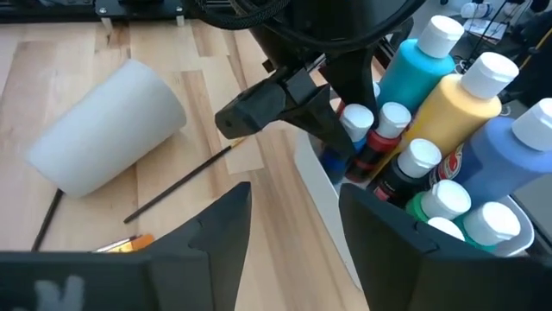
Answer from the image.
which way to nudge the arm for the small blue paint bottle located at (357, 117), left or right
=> Right.
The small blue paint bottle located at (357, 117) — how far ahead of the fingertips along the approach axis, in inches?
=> 5.4 inches.
